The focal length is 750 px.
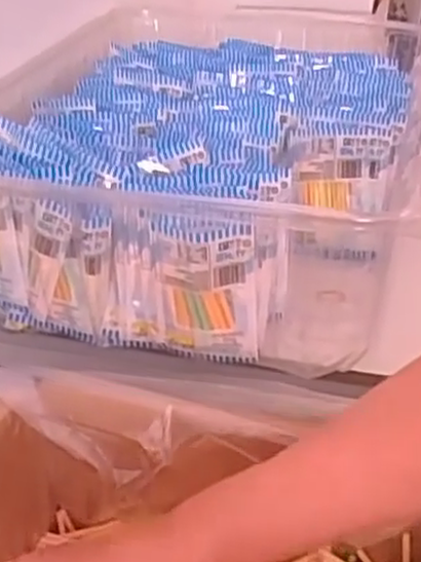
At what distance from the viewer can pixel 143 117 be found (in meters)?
0.62

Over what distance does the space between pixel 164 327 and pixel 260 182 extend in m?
0.12

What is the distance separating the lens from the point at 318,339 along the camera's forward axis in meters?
0.52

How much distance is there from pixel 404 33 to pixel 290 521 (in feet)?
1.78

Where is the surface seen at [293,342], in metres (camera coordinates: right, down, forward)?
(0.057, 0.042, 0.518)

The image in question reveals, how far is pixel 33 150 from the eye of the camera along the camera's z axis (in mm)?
490

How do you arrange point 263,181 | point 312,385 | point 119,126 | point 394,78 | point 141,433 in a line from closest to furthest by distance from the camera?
1. point 141,433
2. point 312,385
3. point 263,181
4. point 119,126
5. point 394,78

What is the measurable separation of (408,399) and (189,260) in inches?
6.33

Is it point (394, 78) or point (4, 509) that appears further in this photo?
point (394, 78)

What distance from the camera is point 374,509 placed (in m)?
0.34

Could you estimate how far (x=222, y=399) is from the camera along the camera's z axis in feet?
1.46

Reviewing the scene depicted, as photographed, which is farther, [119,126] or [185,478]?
[119,126]

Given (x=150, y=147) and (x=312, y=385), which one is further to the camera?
(x=150, y=147)

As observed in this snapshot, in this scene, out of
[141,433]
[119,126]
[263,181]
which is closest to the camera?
[141,433]

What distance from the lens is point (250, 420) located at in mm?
421

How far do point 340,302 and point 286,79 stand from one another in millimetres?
241

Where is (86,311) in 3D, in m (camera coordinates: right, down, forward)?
(-0.082, 0.020, 0.498)

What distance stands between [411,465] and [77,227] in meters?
0.25

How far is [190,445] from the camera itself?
0.42 m

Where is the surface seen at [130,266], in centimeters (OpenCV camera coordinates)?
(-5.1, -0.9, 48.5)

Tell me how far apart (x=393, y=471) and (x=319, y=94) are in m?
0.41

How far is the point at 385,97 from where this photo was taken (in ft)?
2.15

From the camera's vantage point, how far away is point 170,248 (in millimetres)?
445
